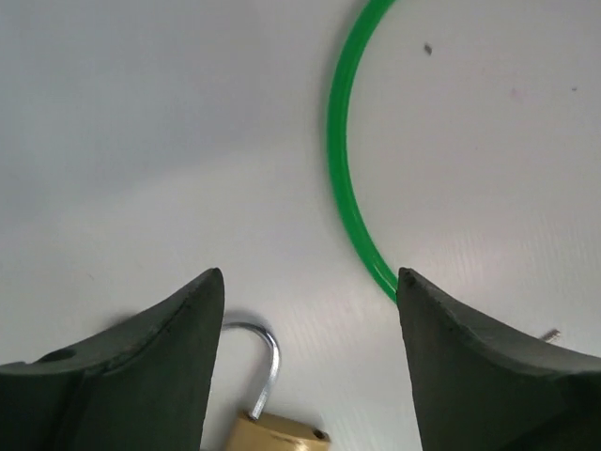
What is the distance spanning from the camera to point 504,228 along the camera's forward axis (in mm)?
282

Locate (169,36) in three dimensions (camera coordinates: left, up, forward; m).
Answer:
(0.072, 0.105, 0.225)

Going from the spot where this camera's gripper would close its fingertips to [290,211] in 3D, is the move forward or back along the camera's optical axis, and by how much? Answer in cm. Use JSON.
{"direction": "forward", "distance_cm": 10.3}

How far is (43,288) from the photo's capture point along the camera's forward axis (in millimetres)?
235

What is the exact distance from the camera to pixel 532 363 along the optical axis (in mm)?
62

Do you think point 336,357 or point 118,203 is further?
point 336,357

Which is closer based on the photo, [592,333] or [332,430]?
[332,430]

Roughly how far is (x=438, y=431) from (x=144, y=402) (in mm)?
69

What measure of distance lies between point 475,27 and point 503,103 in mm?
53

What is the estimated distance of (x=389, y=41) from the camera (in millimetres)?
246

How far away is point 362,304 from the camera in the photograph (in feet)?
0.891

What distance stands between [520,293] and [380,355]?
0.116 meters

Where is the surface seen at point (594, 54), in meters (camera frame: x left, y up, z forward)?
(-0.205, 0.120, 0.272)

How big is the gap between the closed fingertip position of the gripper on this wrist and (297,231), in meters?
0.107

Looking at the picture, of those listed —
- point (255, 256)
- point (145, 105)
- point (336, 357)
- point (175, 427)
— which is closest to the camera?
point (175, 427)

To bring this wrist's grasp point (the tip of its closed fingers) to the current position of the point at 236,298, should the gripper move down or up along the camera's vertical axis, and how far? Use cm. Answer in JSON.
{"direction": "down", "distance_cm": 2.7}

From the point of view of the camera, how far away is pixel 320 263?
26.1 cm

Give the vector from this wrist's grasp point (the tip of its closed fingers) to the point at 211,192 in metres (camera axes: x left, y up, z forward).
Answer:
(0.056, 0.038, 0.093)

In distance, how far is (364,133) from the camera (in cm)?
25.2

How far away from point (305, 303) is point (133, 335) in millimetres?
185

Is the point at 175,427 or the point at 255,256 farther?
the point at 255,256

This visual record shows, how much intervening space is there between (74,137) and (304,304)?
0.166 m

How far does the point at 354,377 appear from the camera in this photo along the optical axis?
0.279 meters

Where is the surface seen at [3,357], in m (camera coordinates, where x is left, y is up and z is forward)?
(0.172, -0.076, 0.237)

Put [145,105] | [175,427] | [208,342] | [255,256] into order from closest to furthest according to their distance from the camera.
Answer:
[175,427]
[208,342]
[145,105]
[255,256]

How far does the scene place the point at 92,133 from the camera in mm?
226

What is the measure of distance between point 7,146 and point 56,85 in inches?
1.65
